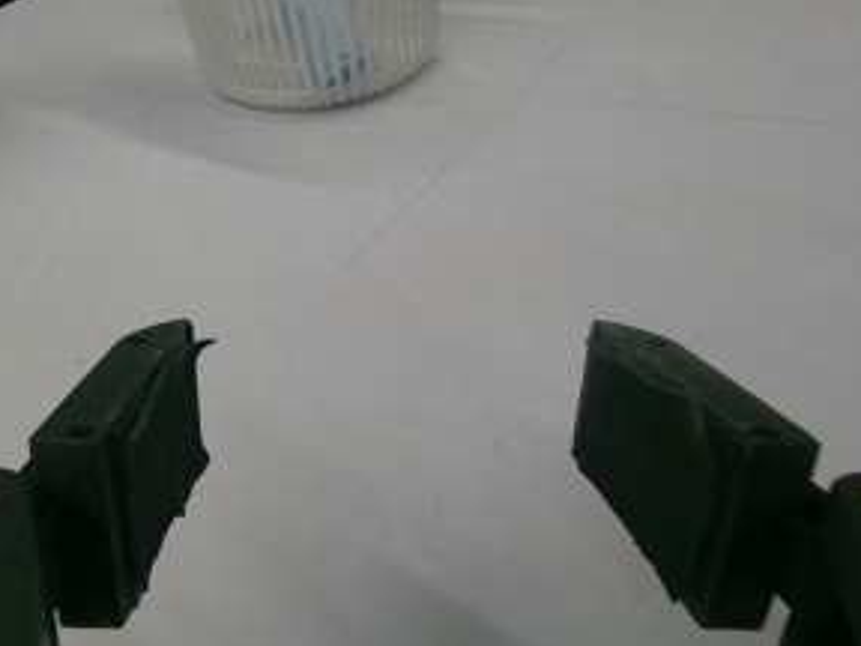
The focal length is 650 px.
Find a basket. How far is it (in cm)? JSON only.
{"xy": [309, 43], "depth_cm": 27.6}
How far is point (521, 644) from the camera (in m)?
0.125
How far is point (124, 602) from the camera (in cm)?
7.2
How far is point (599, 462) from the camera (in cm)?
9.7
